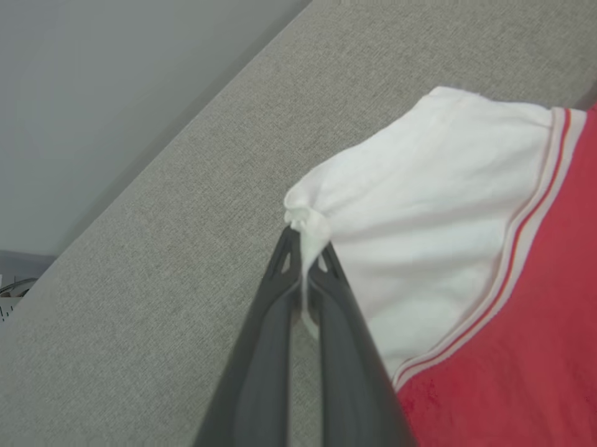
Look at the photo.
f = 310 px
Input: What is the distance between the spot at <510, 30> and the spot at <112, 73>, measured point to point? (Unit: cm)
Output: 40.9 centimeters
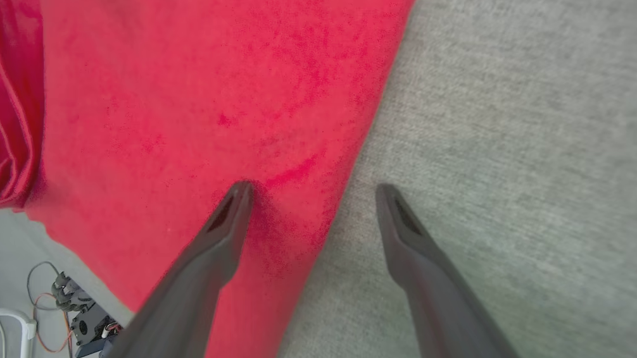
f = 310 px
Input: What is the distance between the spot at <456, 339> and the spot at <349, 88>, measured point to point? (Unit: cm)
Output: 7.4 centimeters
